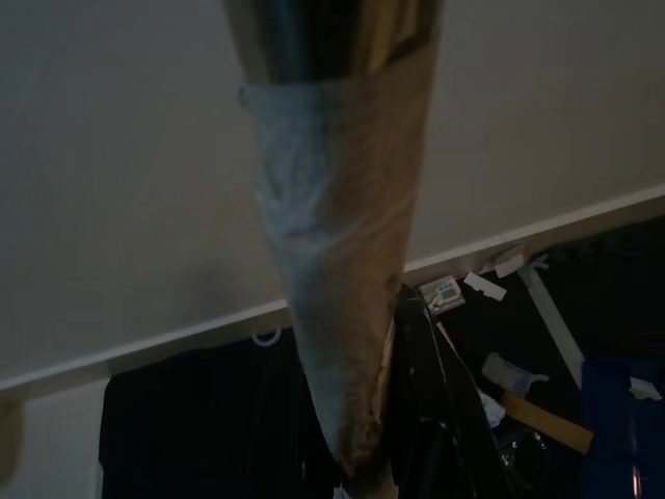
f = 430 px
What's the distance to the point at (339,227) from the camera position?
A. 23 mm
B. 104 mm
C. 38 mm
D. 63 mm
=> D. 63 mm
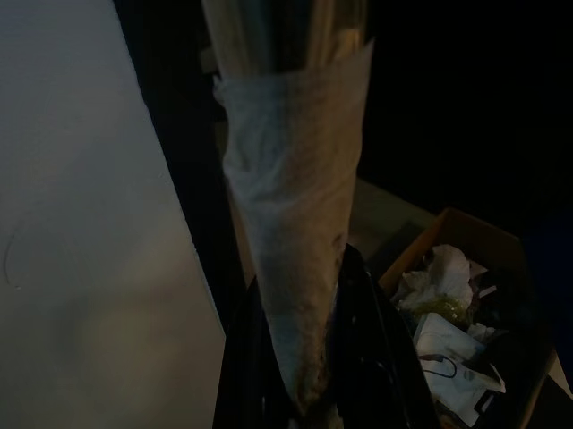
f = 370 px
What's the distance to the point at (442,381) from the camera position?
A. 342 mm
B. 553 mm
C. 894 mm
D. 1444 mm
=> B. 553 mm
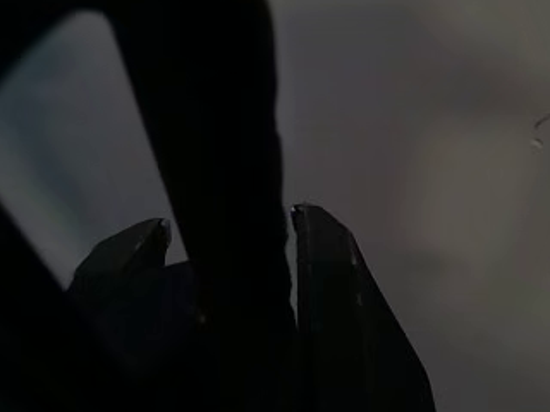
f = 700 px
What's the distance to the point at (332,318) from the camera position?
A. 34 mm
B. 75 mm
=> B. 75 mm
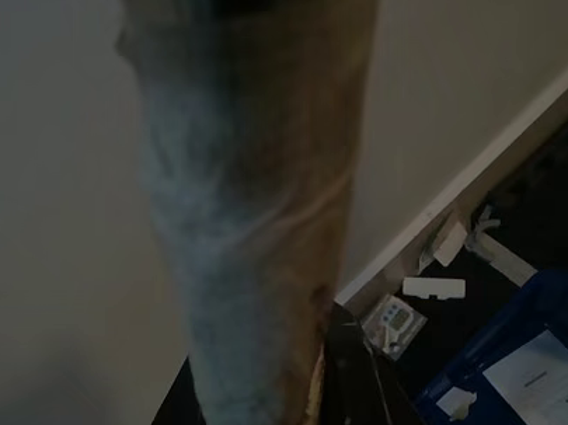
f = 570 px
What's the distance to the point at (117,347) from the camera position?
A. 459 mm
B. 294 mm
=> A. 459 mm
